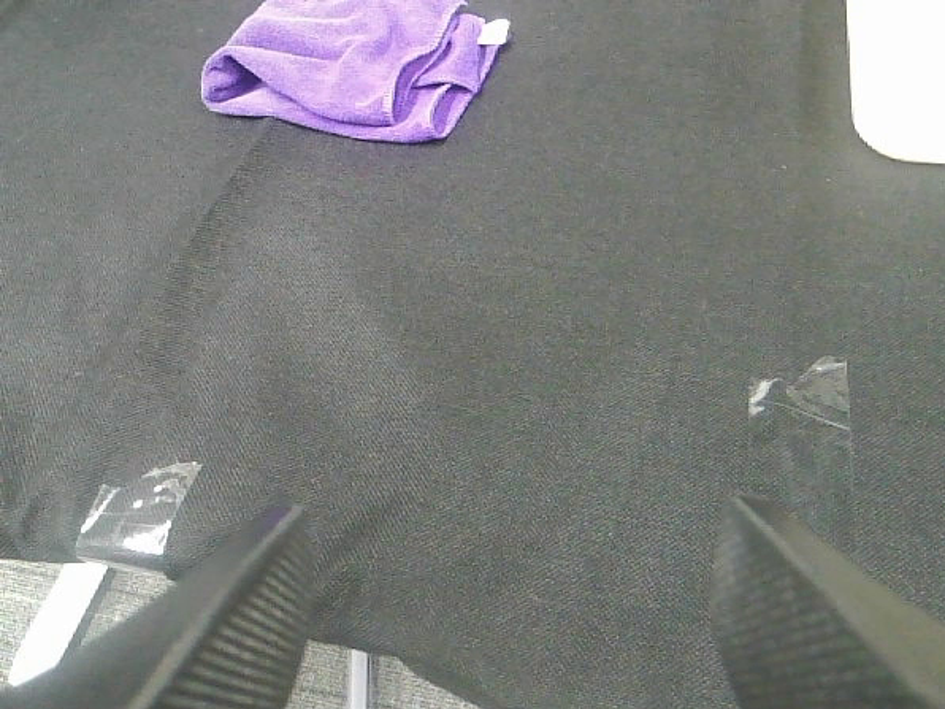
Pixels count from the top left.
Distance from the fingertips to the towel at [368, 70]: 44.3 centimeters.
